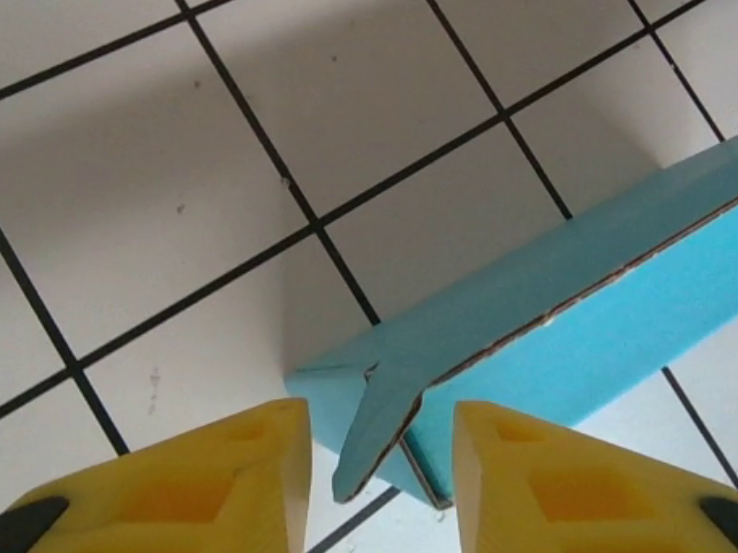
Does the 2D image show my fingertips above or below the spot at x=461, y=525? above
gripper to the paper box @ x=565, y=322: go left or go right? right
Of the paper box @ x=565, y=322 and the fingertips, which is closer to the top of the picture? the paper box @ x=565, y=322
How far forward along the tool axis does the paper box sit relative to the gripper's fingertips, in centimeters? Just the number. 3.3
